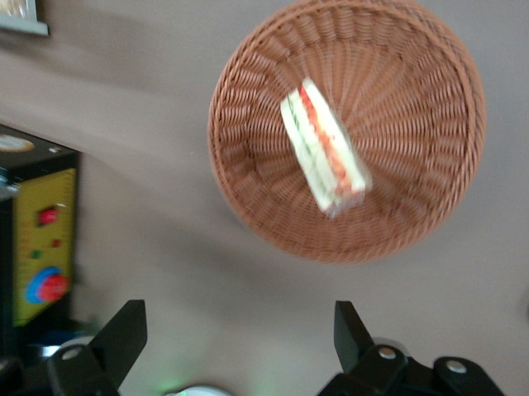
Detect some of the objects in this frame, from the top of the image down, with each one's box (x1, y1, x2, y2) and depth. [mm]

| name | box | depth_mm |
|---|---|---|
| brown wicker basket | [208, 0, 486, 262] | 357 |
| wrapped sandwich | [281, 79, 372, 218] | 296 |
| black yellow control box | [0, 125, 79, 357] | 413 |

